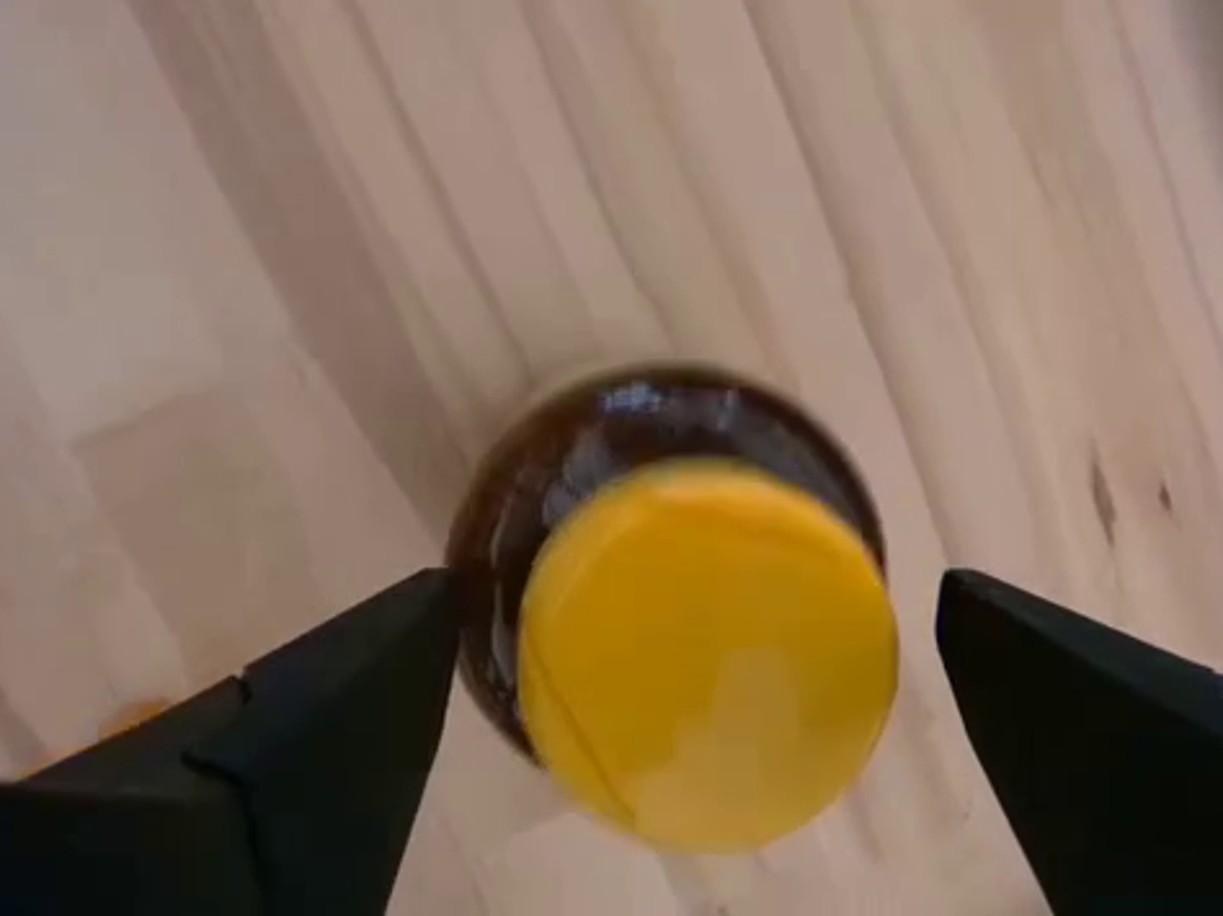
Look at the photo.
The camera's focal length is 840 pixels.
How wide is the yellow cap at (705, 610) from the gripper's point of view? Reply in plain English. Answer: Probably around 4.7 cm.
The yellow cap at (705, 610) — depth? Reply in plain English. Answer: 9.9 cm from the camera.
